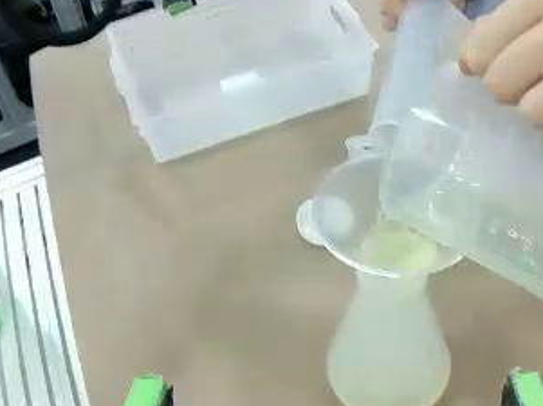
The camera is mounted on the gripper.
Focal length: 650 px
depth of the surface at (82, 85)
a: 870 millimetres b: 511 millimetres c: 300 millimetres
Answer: a
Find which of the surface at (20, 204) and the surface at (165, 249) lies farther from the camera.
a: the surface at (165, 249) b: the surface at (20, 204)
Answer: b
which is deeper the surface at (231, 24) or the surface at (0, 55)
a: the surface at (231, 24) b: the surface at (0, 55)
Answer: b
